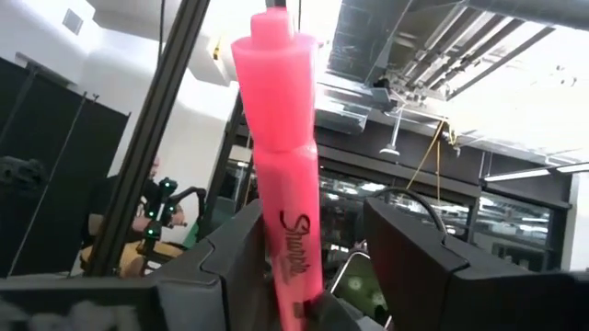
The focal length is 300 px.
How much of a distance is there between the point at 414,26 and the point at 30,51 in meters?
3.493

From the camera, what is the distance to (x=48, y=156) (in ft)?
8.701

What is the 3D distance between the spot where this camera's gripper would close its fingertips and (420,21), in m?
2.824

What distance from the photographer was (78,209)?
307.0 centimetres

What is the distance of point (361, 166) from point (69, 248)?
3786 mm

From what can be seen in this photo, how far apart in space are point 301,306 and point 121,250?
0.461 meters

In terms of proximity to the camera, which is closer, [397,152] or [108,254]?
[108,254]

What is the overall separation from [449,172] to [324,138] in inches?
76.68

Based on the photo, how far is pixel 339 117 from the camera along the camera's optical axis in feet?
13.981

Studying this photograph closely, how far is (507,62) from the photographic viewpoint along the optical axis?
2.741 metres

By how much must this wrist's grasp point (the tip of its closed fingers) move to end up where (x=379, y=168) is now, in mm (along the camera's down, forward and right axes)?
(72, 4464, 1312)

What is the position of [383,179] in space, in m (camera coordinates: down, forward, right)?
(0.258, 4.550, 1.372)

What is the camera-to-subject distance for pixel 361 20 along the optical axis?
246.8cm

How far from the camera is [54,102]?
2612 millimetres

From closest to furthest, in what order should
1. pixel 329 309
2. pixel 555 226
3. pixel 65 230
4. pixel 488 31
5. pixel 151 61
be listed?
pixel 329 309 → pixel 488 31 → pixel 65 230 → pixel 151 61 → pixel 555 226

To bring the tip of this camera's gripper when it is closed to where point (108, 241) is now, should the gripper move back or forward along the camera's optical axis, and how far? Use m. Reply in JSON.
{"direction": "forward", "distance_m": 0.344}

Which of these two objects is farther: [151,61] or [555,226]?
[555,226]

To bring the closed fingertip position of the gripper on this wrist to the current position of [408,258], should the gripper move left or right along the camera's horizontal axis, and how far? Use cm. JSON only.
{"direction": "right", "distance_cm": 1.9}

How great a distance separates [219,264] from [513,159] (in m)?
5.258

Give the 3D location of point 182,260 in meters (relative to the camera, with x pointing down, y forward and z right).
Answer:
(0.021, 0.063, -0.023)

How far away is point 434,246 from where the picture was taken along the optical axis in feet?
0.226

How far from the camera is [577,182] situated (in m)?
4.248

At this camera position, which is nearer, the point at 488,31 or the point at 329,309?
the point at 329,309

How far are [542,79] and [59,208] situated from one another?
480.7cm

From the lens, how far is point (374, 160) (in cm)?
461.4

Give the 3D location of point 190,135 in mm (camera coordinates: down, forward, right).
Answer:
(-316, 3481, -1185)

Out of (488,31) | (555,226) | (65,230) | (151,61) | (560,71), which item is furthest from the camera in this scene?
(555,226)
